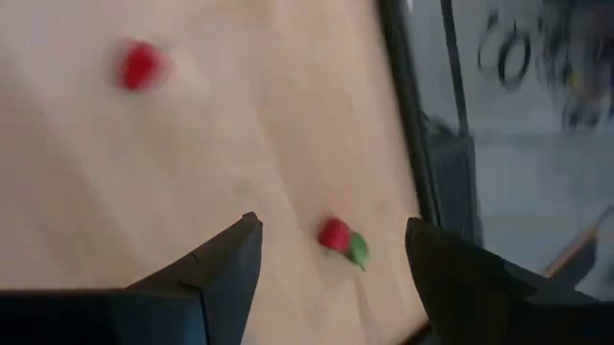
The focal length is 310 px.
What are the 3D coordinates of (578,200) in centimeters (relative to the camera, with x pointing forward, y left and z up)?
(259.4, -227.2, -21.9)

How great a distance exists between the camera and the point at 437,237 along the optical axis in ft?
0.29

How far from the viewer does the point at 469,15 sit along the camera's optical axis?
160.3 cm

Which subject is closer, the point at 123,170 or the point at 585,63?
the point at 123,170

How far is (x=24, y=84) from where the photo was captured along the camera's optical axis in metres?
0.20

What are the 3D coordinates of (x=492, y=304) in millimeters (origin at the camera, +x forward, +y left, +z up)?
(65, -39, -27)

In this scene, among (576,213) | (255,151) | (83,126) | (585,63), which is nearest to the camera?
(83,126)

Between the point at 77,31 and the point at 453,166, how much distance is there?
873 millimetres

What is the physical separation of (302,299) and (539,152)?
2.48 meters

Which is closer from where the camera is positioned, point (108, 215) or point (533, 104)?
point (108, 215)

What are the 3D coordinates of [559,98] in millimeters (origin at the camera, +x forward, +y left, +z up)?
(2160, -1764, 537)

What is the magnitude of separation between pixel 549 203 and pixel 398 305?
2.61m

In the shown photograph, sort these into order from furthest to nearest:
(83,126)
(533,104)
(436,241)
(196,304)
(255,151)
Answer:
(533,104), (255,151), (83,126), (436,241), (196,304)

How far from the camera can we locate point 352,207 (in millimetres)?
354

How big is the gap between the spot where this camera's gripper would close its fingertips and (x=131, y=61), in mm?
194

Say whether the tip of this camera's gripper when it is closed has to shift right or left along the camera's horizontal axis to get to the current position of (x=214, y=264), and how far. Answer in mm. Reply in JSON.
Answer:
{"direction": "left", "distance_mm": 31}

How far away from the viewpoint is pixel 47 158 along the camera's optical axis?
0.709 ft

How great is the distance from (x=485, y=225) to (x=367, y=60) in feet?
6.83

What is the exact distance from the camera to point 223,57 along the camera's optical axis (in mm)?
258

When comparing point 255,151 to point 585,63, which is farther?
point 585,63

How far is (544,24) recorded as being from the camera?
1.91 meters

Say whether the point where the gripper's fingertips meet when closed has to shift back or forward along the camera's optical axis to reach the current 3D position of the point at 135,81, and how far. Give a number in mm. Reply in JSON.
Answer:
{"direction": "forward", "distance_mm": 108}

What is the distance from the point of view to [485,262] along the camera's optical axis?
0.07 m

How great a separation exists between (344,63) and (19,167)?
0.28m

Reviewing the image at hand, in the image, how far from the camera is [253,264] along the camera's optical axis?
91 mm

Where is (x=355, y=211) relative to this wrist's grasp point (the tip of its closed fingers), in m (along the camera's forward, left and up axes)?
(0.247, -0.044, -0.023)

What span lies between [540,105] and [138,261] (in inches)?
99.93
